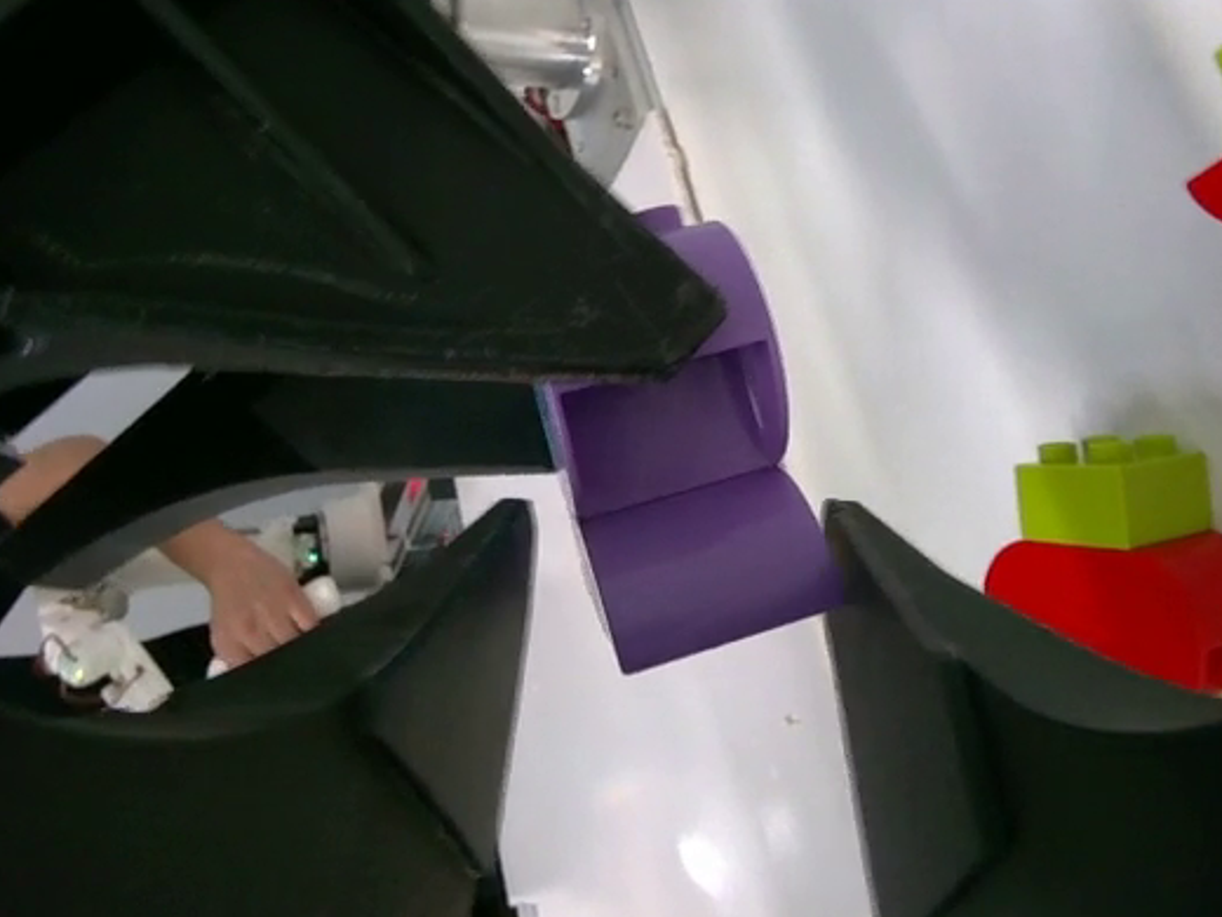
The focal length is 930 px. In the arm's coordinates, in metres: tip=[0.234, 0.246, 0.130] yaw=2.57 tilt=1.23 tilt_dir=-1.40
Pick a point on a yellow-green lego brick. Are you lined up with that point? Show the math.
Yellow-green lego brick: at (1115, 494)
Spot straight below the gripper: (1189, 456)
Gap right in the image ≈ -0.005 m
Gap up in the image ≈ -0.008 m
Image right, in the arm's axes = (cos(yaw), sin(yaw)) = (cos(2.57), sin(2.57)) = (-0.841, 0.541)
Image up, in the arm's axes = (-sin(yaw), cos(yaw)) = (-0.541, -0.841)
Move = gap right × image right + gap up × image up = -0.005 × (-0.841, 0.541) + (-0.008) × (-0.541, -0.841) = (0.009, 0.004) m
Target = tip + move = (0.234, 0.246) + (0.009, 0.004) = (0.243, 0.250) m
Length of the move = √(0.009² + 0.004²) = 0.010 m
Lined up (within 0.02 m)? 0.010 < 0.02, so yes
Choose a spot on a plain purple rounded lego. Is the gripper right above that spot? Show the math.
Plain purple rounded lego: at (717, 565)
Spot straight below the gripper: (1189, 456)
Gap right in the image ≈ 0.024 m (measured parallel to the ground, though from here the point appears left of the landing spot)
Gap up in the image ≈ 0.000 m
Image right, in the arm's axes = (cos(yaw), sin(yaw)) = (cos(2.57), sin(2.57)) = (-0.841, 0.541)
Image up, in the arm's axes = (-sin(yaw), cos(yaw)) = (-0.541, -0.841)
Move = gap right × image right + gap up × image up = 0.024 × (-0.841, 0.541) + 0.000 × (-0.541, -0.841) = (-0.020, 0.013) m
Target = tip + move = (0.234, 0.246) + (-0.020, 0.013) = (0.214, 0.259) m
Length of the move = √((-0.020)² + 0.013²) = 0.024 m
Lined up (within 0.02 m)? 0.024 ≥ 0.02, so no
